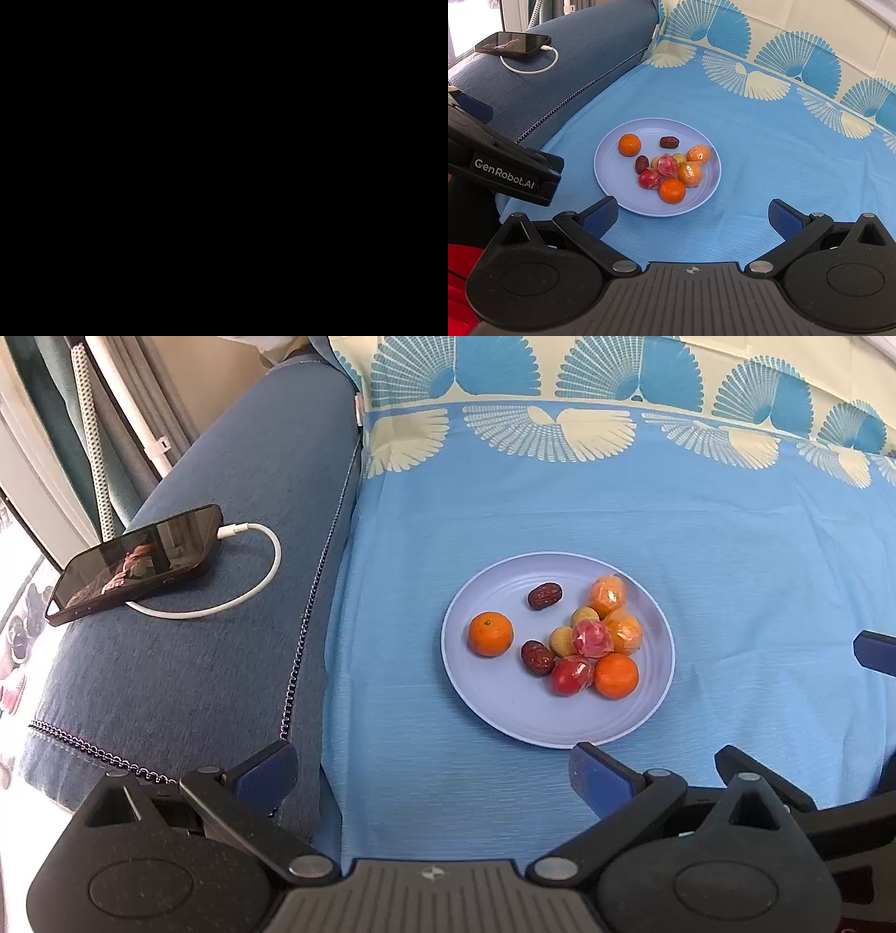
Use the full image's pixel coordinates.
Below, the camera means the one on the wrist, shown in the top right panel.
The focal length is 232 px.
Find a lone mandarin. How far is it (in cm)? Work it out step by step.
Pixel: (629, 144)
Endpoints: (617, 145), (641, 145)
Size in pixels = 641 - 617 = 24 px
Physical size: about 4.0 cm
Depth = focal length * physical size / size in pixels = 232 * 4.0 / 24 = 38.7 cm
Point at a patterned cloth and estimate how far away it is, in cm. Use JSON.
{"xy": [804, 124], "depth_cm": 54.1}
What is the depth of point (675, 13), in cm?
62.9
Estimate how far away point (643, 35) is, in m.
0.606
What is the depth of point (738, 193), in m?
0.370
